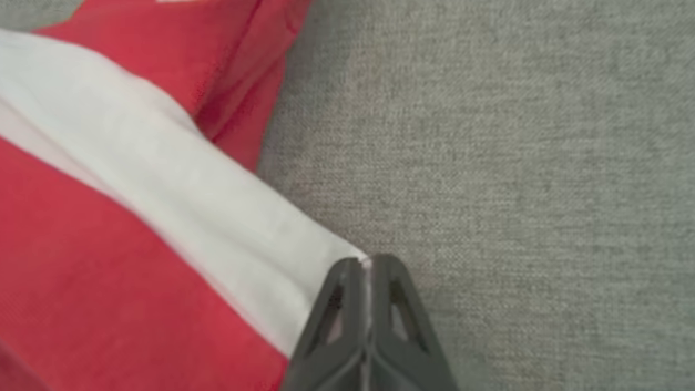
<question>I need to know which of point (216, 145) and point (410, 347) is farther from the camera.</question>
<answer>Point (216, 145)</answer>
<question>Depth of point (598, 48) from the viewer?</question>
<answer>About 12.5 centimeters</answer>
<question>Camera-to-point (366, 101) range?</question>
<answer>About 13.7 centimeters</answer>
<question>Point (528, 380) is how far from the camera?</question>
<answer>About 11.1 centimeters</answer>
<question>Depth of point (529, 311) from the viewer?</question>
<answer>About 11.4 centimeters</answer>
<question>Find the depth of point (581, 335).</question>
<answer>About 11.0 centimeters</answer>
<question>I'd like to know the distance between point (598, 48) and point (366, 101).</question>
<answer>About 5.4 centimeters</answer>
